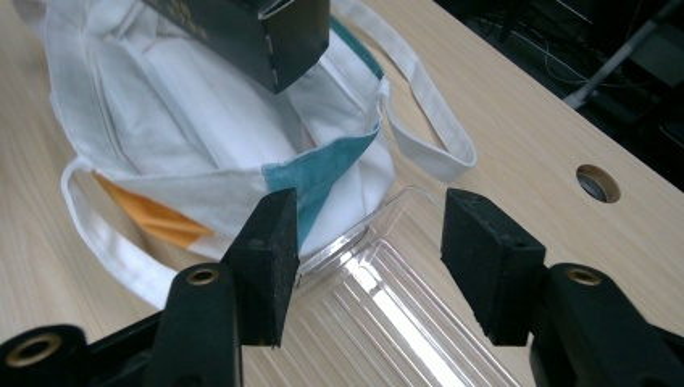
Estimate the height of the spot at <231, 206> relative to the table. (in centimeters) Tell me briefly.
Relative to the table, the height of the spot at <231, 206> is 7.4 centimeters.
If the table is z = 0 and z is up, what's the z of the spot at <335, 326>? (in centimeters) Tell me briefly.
Measured up from the table, the spot at <335, 326> is at 0.0 centimeters.
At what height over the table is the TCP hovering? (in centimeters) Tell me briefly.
To bring its tips level with the table, the hand must descend 15.7 centimeters.
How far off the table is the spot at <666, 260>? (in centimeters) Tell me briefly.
Measured up from the table, the spot at <666, 260> is at 0.0 centimeters.
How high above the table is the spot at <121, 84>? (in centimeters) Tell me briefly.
Measured up from the table, the spot at <121, 84> is at 3.3 centimeters.
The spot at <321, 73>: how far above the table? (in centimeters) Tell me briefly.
Relative to the table, the height of the spot at <321, 73> is 6.9 centimeters.
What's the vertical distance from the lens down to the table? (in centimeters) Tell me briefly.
The lens's height over the table is 25.2 centimeters.
